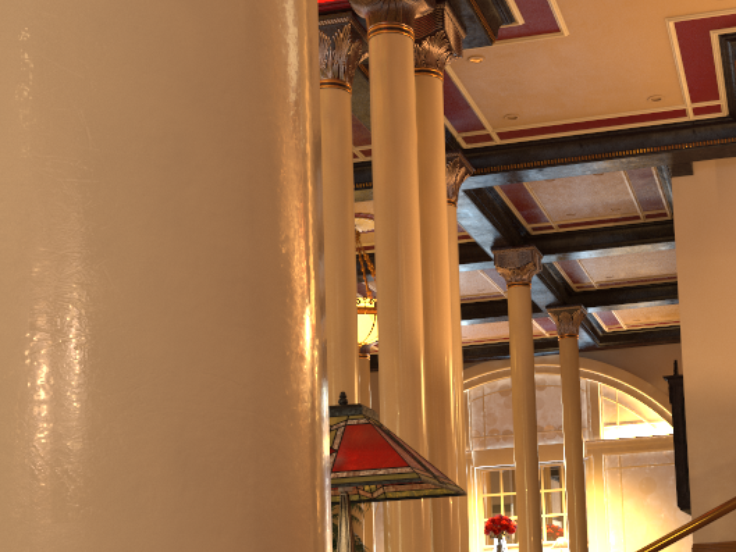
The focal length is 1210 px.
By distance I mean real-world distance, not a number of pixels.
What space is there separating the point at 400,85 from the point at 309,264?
9211 mm

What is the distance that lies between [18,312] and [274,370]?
0.14 meters

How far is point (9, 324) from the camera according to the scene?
58 cm

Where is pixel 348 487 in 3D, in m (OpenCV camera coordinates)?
(-0.03, 0.32, 1.87)

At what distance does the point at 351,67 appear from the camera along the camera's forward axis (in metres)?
11.1

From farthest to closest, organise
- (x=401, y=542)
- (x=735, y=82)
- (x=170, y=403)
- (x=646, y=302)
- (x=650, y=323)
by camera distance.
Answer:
(x=650, y=323) → (x=646, y=302) → (x=735, y=82) → (x=401, y=542) → (x=170, y=403)

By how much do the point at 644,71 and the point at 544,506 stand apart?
14708 mm

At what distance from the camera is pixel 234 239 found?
65cm

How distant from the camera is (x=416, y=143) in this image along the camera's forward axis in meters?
9.85

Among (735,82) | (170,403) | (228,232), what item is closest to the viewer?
(170,403)

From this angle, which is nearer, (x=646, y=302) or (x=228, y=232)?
(x=228, y=232)

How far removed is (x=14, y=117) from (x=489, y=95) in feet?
42.4

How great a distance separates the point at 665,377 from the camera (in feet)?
47.2

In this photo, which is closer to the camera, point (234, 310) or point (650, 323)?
point (234, 310)

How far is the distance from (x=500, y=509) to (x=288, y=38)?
25.9m

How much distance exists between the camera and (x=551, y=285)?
20.5 metres

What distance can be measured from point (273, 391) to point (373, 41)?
31.1 ft

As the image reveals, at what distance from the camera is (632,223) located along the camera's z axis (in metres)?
17.7

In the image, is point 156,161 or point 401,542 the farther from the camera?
point 401,542

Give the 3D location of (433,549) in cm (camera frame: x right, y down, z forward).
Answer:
(53, 220, 965)

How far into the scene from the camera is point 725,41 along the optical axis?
38.9 feet

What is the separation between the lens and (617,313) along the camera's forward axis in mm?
23647

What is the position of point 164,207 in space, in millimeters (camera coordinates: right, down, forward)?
(-97, -31, 628)
